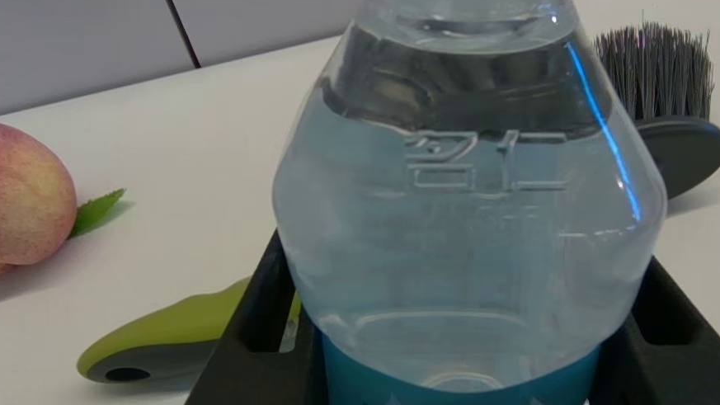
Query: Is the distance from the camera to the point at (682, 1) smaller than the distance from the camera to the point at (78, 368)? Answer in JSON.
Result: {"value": false}
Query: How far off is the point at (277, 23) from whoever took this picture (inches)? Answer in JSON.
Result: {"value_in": 14.9}
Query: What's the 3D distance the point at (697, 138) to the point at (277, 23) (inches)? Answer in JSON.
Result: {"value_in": 11.0}
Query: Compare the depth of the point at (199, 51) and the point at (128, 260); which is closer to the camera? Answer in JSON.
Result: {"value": "point at (128, 260)"}
